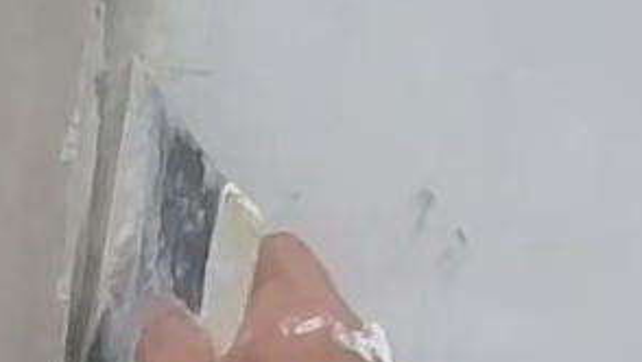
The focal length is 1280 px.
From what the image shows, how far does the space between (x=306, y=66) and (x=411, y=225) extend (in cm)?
6.8

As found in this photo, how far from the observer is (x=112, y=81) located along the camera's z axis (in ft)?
1.47

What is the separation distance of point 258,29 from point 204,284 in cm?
10.3

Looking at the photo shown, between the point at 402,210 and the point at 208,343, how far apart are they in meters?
0.11

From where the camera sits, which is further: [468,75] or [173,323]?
[468,75]

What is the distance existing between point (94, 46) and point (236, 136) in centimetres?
5.9

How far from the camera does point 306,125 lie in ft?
1.51

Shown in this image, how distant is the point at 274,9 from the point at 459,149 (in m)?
0.08

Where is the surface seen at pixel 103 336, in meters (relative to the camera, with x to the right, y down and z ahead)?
(-0.077, 0.056, 0.449)

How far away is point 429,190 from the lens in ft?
1.53

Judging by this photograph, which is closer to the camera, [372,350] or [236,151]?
[372,350]

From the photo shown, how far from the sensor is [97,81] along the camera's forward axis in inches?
17.58

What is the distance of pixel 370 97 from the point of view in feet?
1.51

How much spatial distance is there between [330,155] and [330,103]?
1.9cm

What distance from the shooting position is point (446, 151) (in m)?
0.47

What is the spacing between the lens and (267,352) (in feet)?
1.19

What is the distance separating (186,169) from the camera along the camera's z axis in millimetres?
409

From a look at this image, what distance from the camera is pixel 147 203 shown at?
432 mm

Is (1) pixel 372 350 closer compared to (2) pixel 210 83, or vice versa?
(1) pixel 372 350

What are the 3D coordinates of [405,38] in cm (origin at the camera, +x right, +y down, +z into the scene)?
(2.9, -5.0, 45.8)

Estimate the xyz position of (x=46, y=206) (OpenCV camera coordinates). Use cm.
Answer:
(-9.4, 0.8, 43.1)
